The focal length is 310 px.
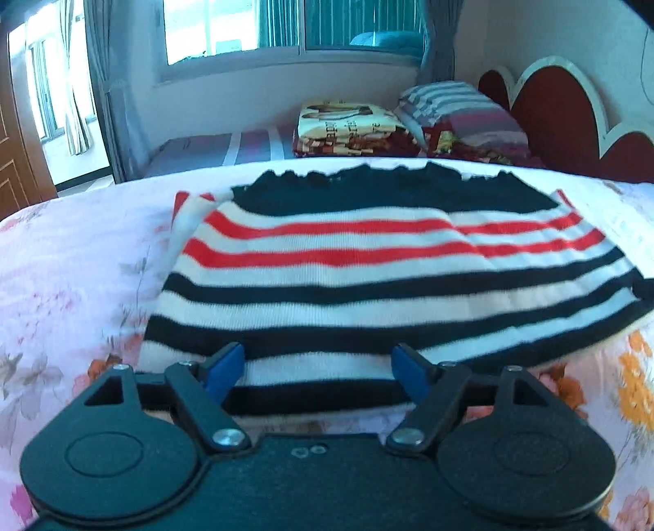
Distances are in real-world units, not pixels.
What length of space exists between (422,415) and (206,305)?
0.490 feet

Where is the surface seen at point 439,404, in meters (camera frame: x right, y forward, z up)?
(0.033, 0.074, -0.035)

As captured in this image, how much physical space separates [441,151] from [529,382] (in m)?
1.276

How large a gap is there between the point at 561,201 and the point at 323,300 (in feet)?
1.211

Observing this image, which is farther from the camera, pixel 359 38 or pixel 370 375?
pixel 359 38

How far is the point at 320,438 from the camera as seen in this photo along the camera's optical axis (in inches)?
2.45

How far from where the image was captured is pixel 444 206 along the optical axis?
28.7cm

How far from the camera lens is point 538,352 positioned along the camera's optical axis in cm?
15.5

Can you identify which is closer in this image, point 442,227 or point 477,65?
point 442,227

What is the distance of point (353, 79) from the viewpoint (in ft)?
4.788

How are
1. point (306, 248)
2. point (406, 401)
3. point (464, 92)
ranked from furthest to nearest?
point (464, 92), point (306, 248), point (406, 401)

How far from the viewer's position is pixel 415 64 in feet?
4.741

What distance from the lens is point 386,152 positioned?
1.111 metres

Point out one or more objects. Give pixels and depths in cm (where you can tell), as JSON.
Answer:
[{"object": "folded patterned blanket", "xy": [348, 126], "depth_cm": 107.3}, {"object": "striped garment", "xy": [368, 277], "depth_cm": 20.2}, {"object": "pale floral bedsheet", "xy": [73, 265], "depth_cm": 22.8}, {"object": "red headboard", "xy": [560, 118]}, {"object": "striped pillow", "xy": [461, 110], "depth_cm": 109.6}]

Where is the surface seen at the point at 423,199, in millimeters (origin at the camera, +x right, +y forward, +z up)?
(108, 295, 81)

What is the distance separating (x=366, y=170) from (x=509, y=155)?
3.886ft

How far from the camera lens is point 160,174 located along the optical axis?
112.0 centimetres

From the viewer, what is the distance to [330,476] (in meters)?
0.051
